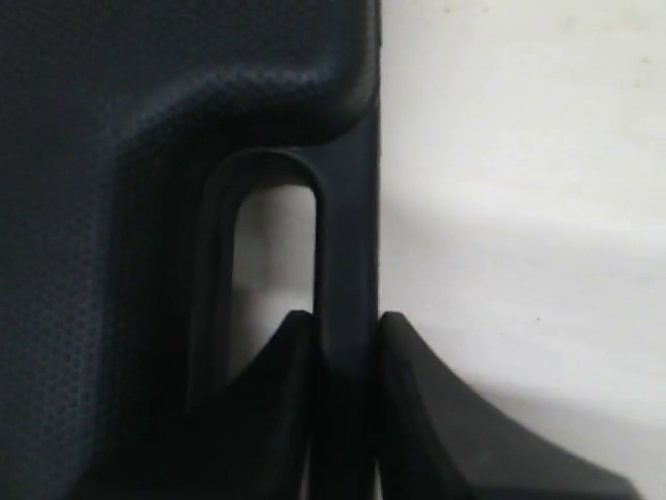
> How far away from the viewer does pixel (513, 34) sit in meters? Reply in plain English.
Estimated at 0.166 m.
> Please estimate how far pixel (513, 34) lies from pixel (654, 225). Report lengths in meters. Reply in plain English.
Around 0.073 m.
> How far is pixel (539, 418) to pixel (439, 169) in meters? Reply in plain English.
Roughly 0.080 m in a straight line.
> If I'm looking through this camera, how far away is pixel (539, 418) in meters? Reply in plain English.
Somewhere near 0.152 m.
> How far does pixel (439, 169) lie from the point of view of this shot in meters? Reply in plain English.
The depth is 0.163 m.
> How far into the scene is pixel (392, 107), counting from the camera in meters? Reply in plain English.
Maybe 0.164 m.
